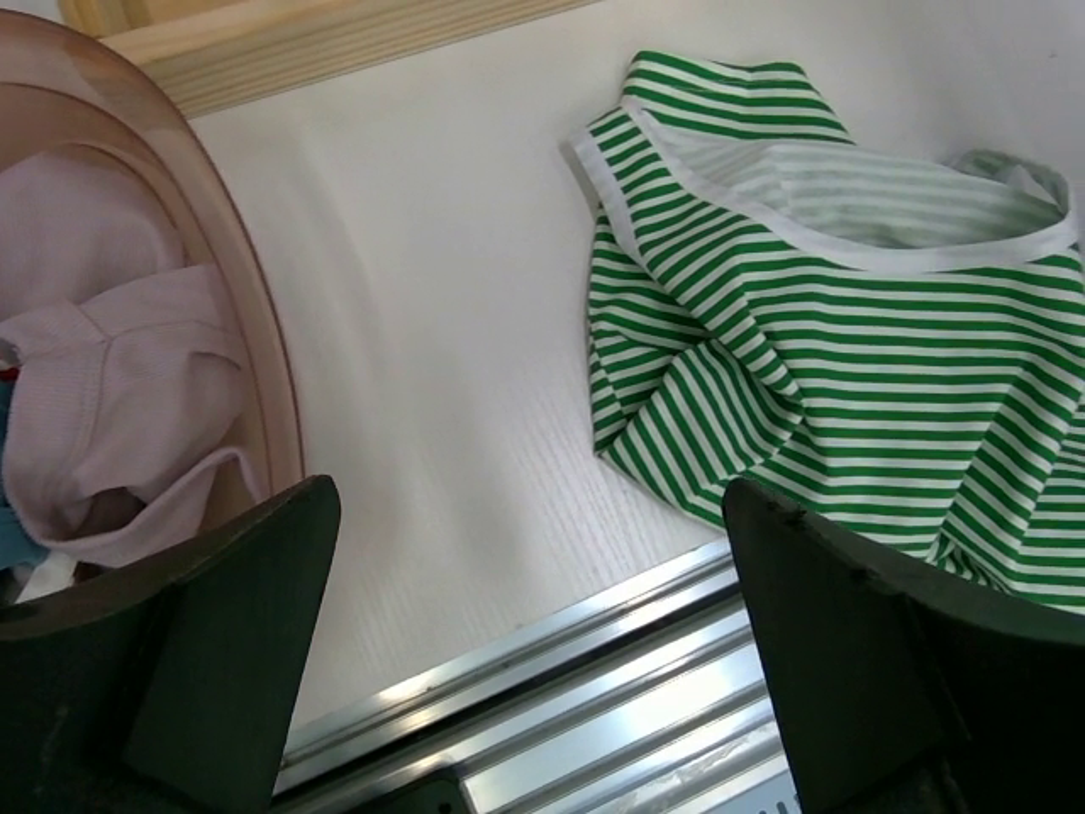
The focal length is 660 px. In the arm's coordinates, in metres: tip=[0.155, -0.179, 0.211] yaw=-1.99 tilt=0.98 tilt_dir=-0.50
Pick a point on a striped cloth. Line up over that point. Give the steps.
Striped cloth: at (831, 321)
Spot straight below the gripper: (496, 493)
Gap right in the picture ≈ 0.163 m
Gap up in the picture ≈ 0.087 m
Picture right, in the arm's axes = (cos(yaw), sin(yaw)) = (cos(-1.99), sin(-1.99)) = (-0.407, -0.913)
Picture up, in the arm's axes = (-sin(yaw), cos(yaw)) = (0.913, -0.407)
Move = gap right × picture right + gap up × picture up = 0.163 × (-0.407, -0.913) + 0.087 × (0.913, -0.407) = (0.013, -0.184) m
New position = tip + move = (0.155, -0.179) + (0.013, -0.184) = (0.168, -0.363) m
Distance to move = √(0.013² + (-0.184)²) = 0.184 m
Already lined up (within 0.02 m)? 0.184 ≥ 0.02, so no
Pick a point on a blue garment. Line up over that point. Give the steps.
Blue garment: at (21, 550)
Spot straight below the gripper: (496, 493)
Gap right in the picture ≈ -0.168 m
Gap up in the picture ≈ -0.021 m
Picture right, in the arm's axes = (cos(yaw), sin(yaw)) = (cos(-1.99), sin(-1.99)) = (-0.407, -0.913)
Picture up, in the arm's axes = (-sin(yaw), cos(yaw)) = (0.913, -0.407)
Move = gap right × picture right + gap up × picture up = -0.168 × (-0.407, -0.913) + (-0.021) × (0.913, -0.407) = (0.049, 0.162) m
New position = tip + move = (0.155, -0.179) + (0.049, 0.162) = (0.204, -0.017) m
Distance to move = √(0.049² + 0.162²) = 0.169 m
Already lined up (within 0.02 m)? 0.169 ≥ 0.02, so no
